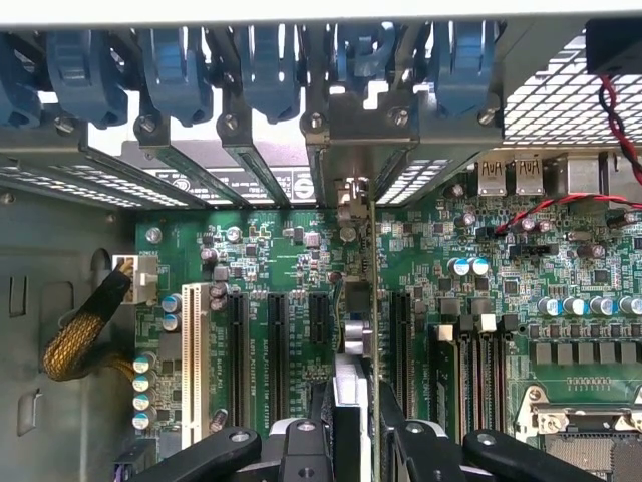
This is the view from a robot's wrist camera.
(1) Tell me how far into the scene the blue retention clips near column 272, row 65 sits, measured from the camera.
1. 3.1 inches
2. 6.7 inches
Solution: 1
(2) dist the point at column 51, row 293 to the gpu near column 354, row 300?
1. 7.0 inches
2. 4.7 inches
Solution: 2
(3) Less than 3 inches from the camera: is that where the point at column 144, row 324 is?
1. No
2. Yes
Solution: 1
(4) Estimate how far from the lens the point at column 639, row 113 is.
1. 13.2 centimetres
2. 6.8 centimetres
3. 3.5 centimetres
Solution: 1
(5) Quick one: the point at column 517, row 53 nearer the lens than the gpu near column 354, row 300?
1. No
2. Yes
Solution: 2
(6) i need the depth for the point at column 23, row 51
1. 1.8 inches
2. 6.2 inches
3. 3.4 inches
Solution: 3
